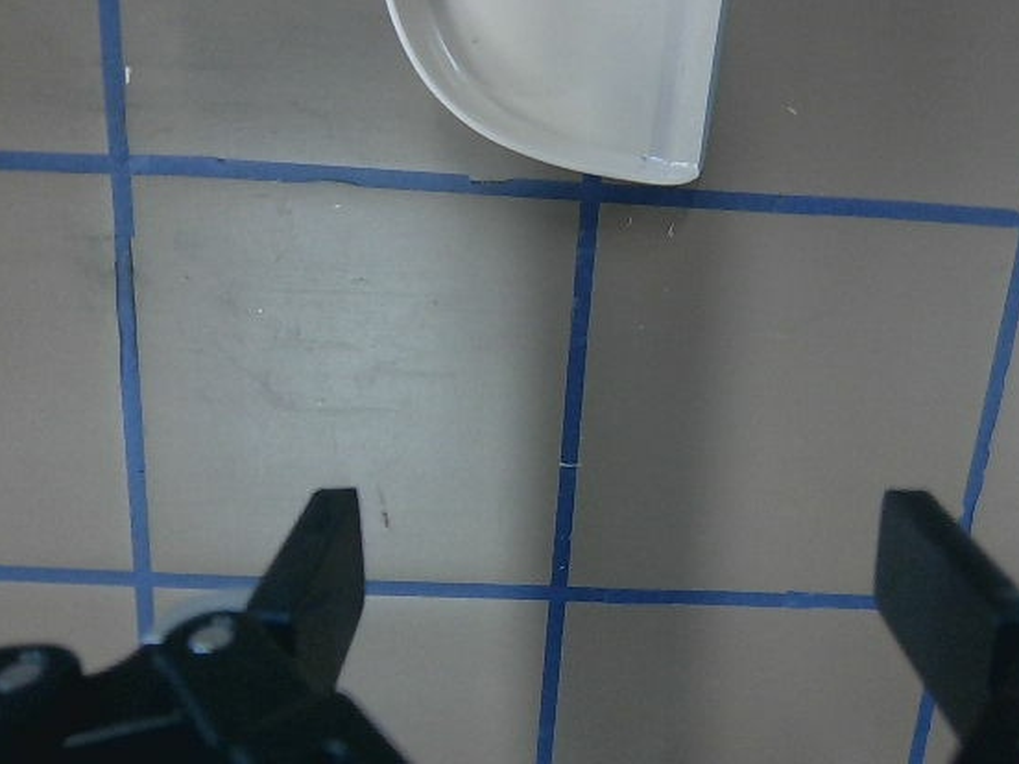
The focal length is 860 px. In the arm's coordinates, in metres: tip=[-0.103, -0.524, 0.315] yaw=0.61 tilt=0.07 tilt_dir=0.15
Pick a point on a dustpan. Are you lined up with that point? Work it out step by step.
Dustpan: pixel (556, 2)
Spot straight below the gripper: (555, 256)
Offset right in the image ≈ 0.003 m
Offset up in the image ≈ 0.126 m
Image right, in the arm's axes = (cos(yaw), sin(yaw)) = (cos(0.61), sin(0.61)) = (0.820, 0.573)
Image up, in the arm's axes = (-sin(yaw), cos(yaw)) = (-0.573, 0.820)
Move = offset right × image right + offset up × image up = 0.003 × (0.820, 0.573) + 0.126 × (-0.573, 0.820) = (-0.070, 0.105) m
Target = tip + move = (-0.103, -0.524) + (-0.070, 0.105) = (-0.173, -0.419) m
Distance to move = √((-0.070)² + 0.105²) = 0.126 m
Lined up (within 0.02 m)? 0.126 ≥ 0.02, so no
